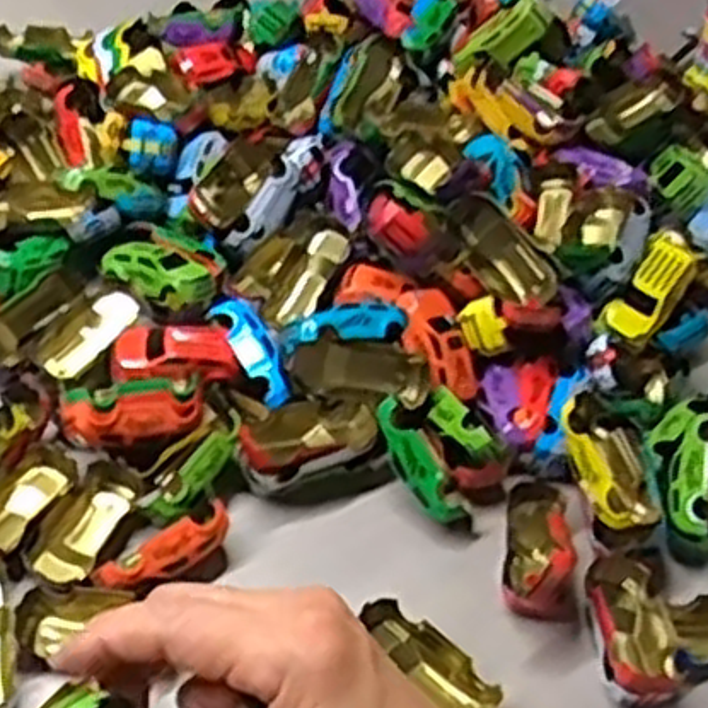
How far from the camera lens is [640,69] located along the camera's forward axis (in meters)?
0.75

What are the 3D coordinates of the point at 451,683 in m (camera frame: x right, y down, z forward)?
(0.039, 0.134, 0.461)

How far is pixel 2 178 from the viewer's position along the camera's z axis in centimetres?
61.6

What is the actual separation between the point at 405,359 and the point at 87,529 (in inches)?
6.69

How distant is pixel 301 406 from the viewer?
1.765 feet

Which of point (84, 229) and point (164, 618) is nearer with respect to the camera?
point (164, 618)

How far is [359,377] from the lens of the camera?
1.802ft

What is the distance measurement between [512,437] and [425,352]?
0.06m

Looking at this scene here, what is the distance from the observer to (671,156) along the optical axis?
2.294 ft

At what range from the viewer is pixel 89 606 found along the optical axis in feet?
1.48

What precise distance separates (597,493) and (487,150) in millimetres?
217

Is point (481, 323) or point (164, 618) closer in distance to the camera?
point (164, 618)

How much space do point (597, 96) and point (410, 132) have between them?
6.23 inches

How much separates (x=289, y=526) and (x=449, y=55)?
0.36m

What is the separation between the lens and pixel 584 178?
0.64m

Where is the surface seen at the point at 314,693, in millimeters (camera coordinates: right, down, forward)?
(-11, 94, 310)

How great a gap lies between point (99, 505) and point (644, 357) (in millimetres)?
286

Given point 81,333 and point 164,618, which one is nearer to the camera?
point 164,618

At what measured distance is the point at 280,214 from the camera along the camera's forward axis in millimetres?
625

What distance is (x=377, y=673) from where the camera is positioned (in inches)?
12.52

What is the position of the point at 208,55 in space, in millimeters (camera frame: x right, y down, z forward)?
(-90, -184, 705)
